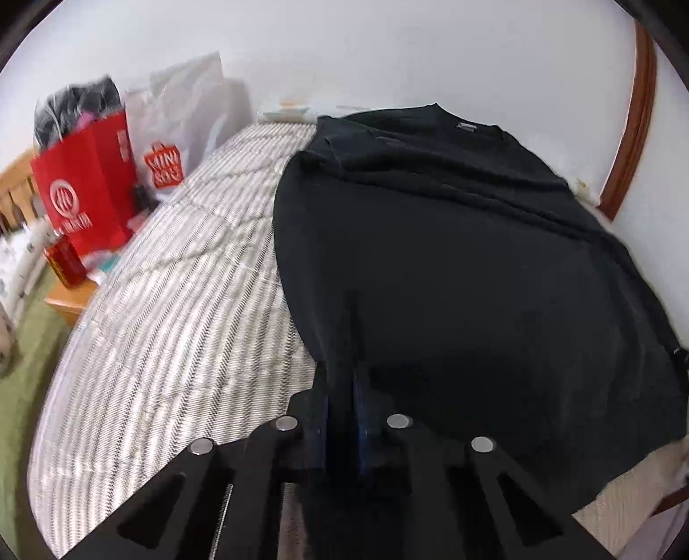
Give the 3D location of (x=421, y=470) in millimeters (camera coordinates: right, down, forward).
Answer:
(19, 47, 54)

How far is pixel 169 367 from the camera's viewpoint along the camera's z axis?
100mm

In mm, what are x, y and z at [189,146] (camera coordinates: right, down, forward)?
(-256, -229, 367)

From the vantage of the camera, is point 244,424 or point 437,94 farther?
point 437,94

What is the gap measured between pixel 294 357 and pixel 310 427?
0.04 meters

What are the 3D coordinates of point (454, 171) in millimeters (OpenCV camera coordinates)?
(117, -117, 260)

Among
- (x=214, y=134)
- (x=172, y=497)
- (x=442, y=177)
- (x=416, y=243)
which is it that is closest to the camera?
(x=172, y=497)

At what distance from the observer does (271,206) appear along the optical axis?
20.4cm

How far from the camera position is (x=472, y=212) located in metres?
0.23

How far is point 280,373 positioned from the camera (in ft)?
0.35

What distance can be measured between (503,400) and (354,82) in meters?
0.51

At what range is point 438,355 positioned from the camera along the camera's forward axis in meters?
0.13

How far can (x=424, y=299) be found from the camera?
0.15 m

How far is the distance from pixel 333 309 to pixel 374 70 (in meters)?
0.47

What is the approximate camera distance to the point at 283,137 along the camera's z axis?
354 millimetres

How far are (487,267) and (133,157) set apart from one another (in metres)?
0.57

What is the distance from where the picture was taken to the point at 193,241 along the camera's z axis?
167 millimetres

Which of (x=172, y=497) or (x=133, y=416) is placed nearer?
(x=172, y=497)

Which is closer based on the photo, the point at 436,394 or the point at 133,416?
the point at 133,416

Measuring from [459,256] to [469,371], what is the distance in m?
0.09

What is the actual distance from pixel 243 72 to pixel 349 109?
0.22m

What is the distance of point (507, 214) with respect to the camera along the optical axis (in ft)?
0.77

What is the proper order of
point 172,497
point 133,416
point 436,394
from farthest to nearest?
point 436,394, point 133,416, point 172,497
